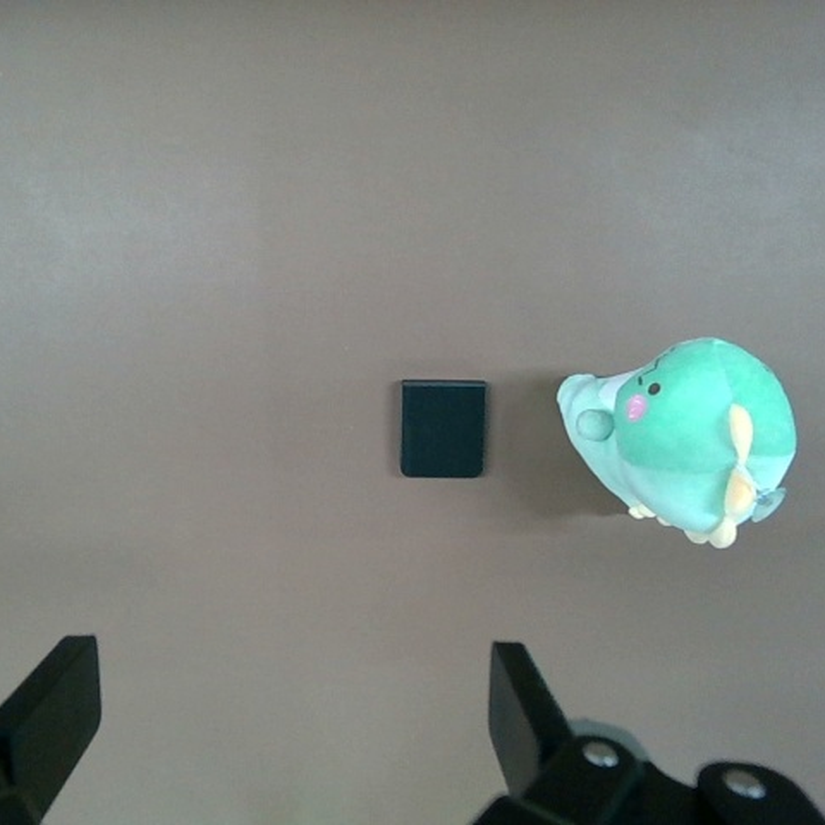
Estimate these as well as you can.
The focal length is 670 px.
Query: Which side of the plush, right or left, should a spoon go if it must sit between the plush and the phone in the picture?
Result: Left
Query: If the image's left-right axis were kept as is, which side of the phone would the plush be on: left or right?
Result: Right
